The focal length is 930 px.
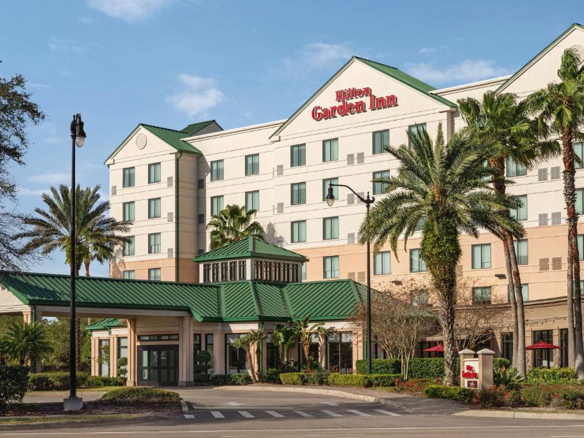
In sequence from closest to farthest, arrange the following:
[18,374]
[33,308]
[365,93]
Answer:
[18,374] < [33,308] < [365,93]

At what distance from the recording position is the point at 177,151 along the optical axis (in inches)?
3071

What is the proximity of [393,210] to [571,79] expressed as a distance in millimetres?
10713

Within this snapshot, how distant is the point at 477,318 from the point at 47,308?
23.2 m

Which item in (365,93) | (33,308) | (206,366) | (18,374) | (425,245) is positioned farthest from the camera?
(365,93)

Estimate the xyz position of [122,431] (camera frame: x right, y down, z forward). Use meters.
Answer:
(-4.24, 5.33, 23.34)

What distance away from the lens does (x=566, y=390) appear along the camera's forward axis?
1192 inches

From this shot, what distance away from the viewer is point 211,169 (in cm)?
7880

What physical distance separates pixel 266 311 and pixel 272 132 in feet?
78.5

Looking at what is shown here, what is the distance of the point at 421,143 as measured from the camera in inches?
1563

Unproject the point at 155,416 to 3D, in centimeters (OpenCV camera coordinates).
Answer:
(-408, 590, 2783)

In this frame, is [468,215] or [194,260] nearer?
[468,215]

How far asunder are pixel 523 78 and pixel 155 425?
1635 inches

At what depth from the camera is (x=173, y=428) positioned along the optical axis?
24.4 meters

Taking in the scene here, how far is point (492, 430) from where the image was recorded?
77.2ft

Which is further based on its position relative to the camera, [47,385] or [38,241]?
[38,241]

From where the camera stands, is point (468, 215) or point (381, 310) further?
point (381, 310)

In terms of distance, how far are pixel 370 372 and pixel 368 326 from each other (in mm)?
4182

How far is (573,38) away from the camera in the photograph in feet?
190

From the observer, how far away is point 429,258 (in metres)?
38.3

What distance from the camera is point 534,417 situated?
28.5 m

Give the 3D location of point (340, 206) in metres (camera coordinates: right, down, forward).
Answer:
(3.62, -0.91, 69.49)

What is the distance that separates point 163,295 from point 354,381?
555 inches
